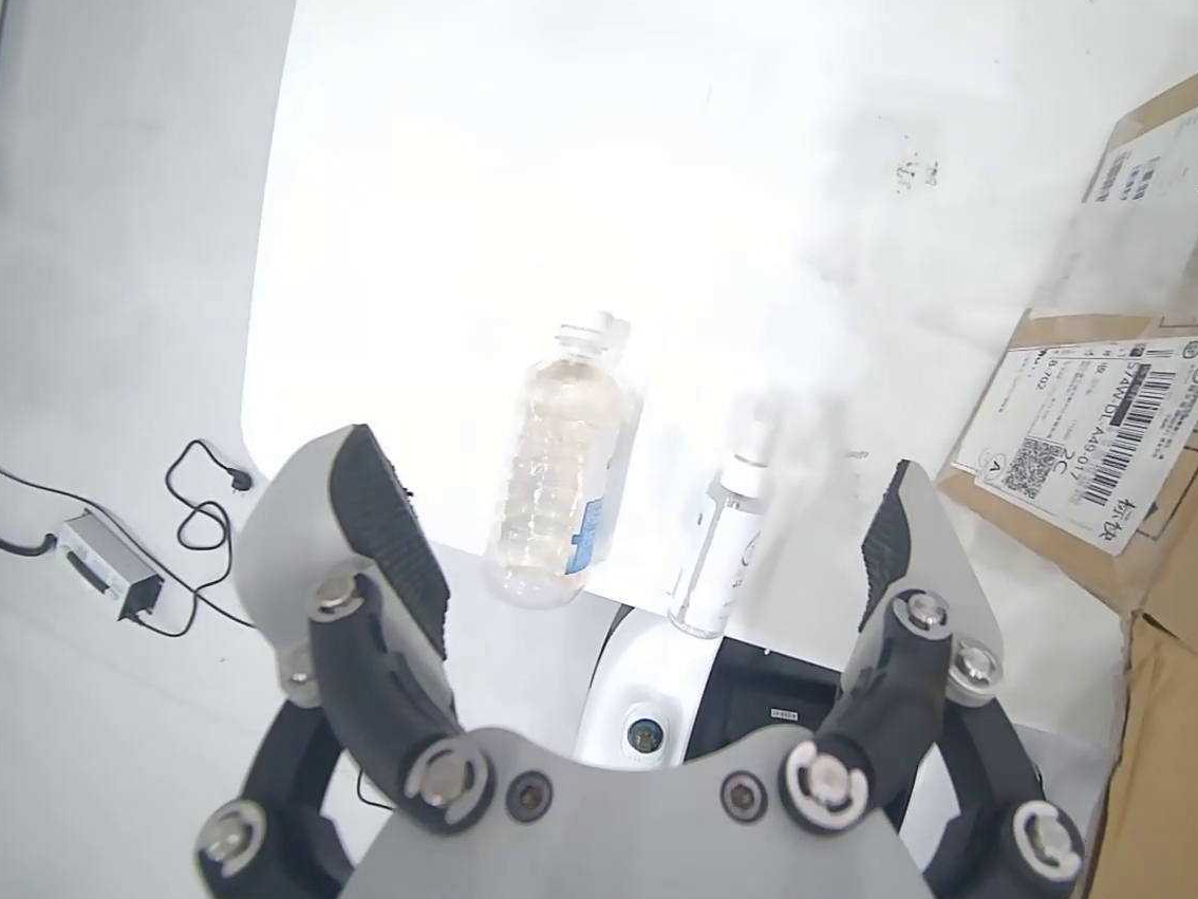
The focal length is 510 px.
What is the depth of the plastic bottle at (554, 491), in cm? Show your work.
Physical size ≈ 18.8 cm
Edges: (528, 606), (596, 313)
Size in the image = √((596 - 528)² + (606 - 313)²) = 301 px
Distance = focal length × physical size / size in the image = 510 × 18.8 / 301 = 31.9 cm
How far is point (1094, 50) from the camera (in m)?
0.25
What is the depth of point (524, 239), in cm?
31.8
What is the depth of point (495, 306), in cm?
32.9
